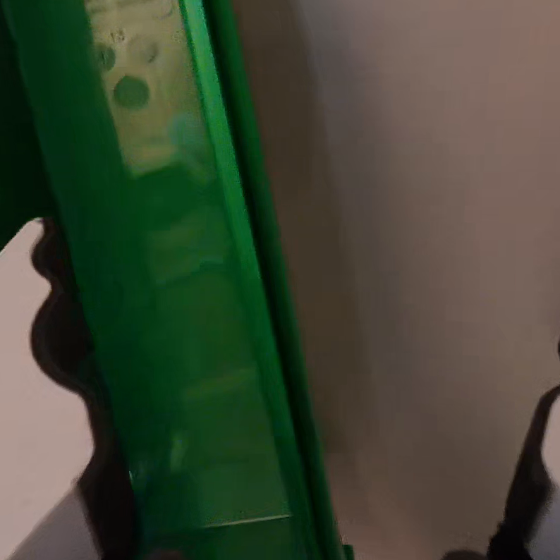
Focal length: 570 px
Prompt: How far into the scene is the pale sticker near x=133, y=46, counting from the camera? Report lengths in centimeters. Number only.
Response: 21.8

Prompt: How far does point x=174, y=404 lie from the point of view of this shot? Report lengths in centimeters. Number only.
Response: 25.0

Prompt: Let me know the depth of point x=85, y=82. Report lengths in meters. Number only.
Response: 0.223

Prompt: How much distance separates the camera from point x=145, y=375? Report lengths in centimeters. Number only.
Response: 24.8

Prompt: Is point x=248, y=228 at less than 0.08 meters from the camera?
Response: No.

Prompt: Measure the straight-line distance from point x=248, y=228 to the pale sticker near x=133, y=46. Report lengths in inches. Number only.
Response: 5.3

